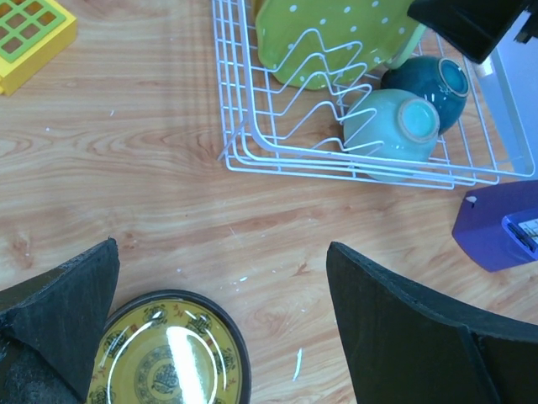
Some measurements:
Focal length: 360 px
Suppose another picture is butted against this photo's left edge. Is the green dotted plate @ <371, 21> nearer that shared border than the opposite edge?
no
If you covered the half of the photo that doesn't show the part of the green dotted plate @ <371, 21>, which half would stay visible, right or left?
right
